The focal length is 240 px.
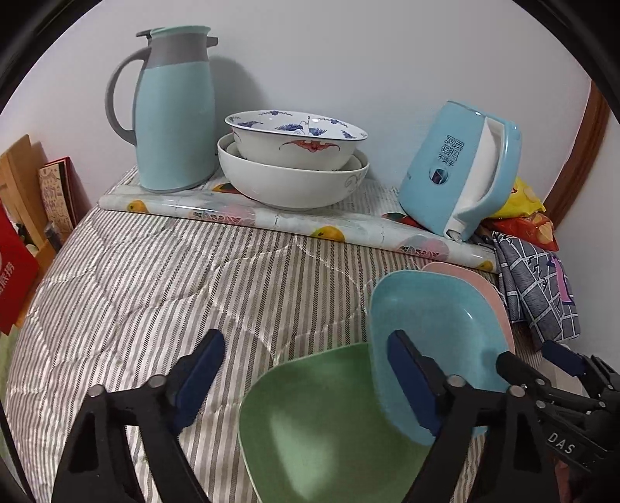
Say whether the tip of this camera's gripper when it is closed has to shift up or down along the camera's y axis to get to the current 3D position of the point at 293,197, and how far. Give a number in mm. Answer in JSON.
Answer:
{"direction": "up", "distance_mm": 109}

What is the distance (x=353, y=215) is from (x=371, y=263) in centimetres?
6.8

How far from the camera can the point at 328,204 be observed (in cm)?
26.4

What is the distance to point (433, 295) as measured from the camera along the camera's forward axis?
0.620 feet

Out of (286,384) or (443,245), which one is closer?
(286,384)

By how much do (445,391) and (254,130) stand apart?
0.244 meters

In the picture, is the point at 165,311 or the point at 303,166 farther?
the point at 303,166

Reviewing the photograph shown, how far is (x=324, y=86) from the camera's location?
0.293m

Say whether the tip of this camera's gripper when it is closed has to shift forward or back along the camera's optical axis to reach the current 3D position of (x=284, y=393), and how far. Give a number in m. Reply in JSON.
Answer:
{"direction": "forward", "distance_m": 0.020}

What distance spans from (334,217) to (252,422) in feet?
0.740

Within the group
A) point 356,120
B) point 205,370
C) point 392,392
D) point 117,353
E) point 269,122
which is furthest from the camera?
point 356,120

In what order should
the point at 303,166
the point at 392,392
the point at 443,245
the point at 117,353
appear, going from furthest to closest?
the point at 443,245
the point at 303,166
the point at 117,353
the point at 392,392

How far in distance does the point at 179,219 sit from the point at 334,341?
0.227 m

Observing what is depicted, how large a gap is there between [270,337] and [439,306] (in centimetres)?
15.0

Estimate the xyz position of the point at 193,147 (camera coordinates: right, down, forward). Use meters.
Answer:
(-0.150, -0.162, 0.261)

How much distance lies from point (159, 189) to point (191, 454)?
1.040 feet

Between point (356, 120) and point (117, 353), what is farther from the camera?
point (356, 120)

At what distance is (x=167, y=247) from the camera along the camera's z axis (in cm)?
23.1

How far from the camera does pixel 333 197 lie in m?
0.252

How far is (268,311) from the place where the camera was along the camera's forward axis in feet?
0.679

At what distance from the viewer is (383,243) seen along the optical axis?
26.6 centimetres

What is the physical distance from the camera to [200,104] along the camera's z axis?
0.752ft

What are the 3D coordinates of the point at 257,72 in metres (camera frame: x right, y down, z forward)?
(-0.077, -0.307, 0.272)

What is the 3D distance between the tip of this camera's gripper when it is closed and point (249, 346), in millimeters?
76

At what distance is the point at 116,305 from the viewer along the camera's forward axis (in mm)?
177

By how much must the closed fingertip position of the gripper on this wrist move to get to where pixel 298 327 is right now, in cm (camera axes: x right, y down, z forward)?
(-0.6, 1.6, 7.1)

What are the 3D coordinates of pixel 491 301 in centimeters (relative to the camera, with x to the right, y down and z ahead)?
(23.4, 4.1, 23.3)
